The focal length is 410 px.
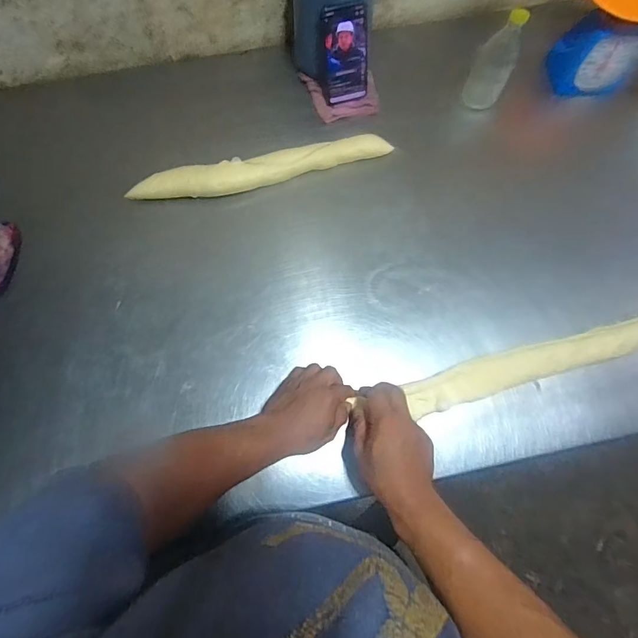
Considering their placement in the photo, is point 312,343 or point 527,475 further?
point 527,475

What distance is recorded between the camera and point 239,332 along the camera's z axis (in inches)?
25.19

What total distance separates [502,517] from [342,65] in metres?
1.31

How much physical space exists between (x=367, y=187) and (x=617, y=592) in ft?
4.56

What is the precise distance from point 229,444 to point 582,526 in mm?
1336

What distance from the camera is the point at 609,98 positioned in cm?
80.8

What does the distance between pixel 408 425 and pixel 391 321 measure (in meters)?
0.20

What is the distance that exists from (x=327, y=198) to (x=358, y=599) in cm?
57.3

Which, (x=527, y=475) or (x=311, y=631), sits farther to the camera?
(x=527, y=475)

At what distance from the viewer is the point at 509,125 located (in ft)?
2.61

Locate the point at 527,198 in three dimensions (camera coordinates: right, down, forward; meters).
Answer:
(0.372, -0.221, 0.738)

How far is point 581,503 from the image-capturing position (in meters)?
1.35

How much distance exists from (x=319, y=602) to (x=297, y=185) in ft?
1.96

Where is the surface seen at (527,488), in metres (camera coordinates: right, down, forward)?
(0.620, 0.496, 1.327)

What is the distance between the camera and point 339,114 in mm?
765

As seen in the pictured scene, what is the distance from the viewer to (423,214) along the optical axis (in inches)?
27.80

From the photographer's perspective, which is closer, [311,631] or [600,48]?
[311,631]

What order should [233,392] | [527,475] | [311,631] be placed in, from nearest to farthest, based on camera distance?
[311,631] → [233,392] → [527,475]

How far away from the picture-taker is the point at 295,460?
610mm

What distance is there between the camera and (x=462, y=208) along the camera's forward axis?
718mm

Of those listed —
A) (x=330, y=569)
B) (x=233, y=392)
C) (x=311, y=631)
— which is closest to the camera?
(x=311, y=631)

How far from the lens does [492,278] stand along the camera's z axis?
686 mm

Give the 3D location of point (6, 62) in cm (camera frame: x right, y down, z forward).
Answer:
(-61.1, -50.2, 70.7)
